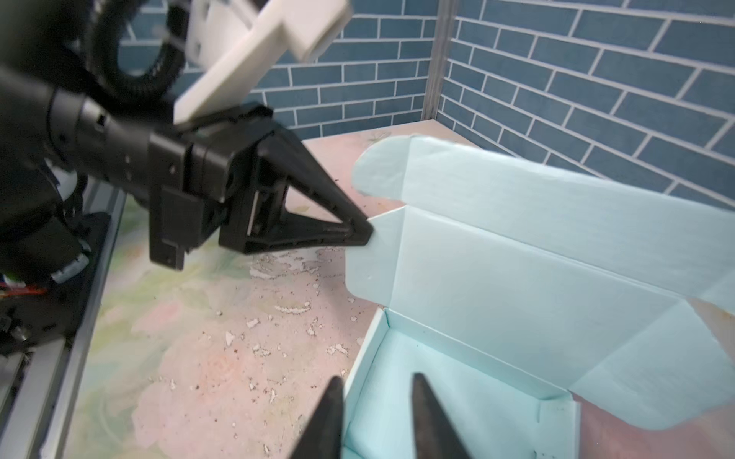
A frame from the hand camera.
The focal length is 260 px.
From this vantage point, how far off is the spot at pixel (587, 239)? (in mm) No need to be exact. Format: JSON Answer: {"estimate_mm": 125}
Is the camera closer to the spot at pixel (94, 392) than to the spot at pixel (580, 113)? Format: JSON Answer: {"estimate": true}
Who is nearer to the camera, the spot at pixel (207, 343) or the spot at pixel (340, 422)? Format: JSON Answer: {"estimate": "spot at pixel (340, 422)"}
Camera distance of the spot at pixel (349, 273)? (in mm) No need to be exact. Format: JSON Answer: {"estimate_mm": 196}
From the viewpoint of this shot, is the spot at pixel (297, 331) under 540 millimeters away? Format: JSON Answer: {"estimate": true}
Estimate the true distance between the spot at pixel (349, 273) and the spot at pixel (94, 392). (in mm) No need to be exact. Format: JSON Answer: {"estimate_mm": 255}
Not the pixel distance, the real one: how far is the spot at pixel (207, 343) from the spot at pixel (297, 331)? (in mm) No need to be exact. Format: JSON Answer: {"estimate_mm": 90}
